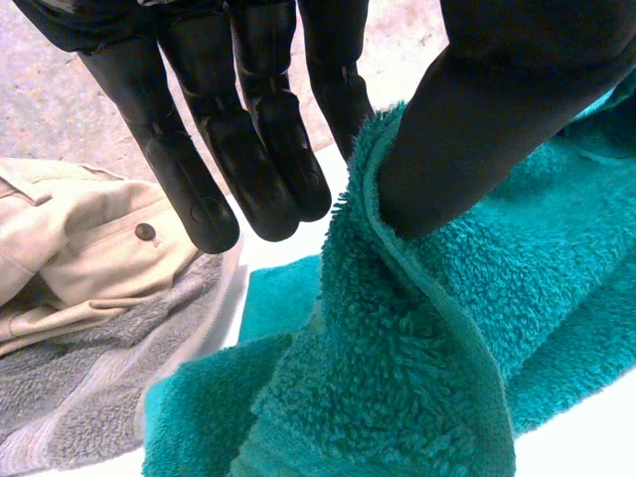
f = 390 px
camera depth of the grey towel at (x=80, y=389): 10in.
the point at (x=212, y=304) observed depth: 11in.
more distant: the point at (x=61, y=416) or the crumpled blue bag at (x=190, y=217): Not in this picture.
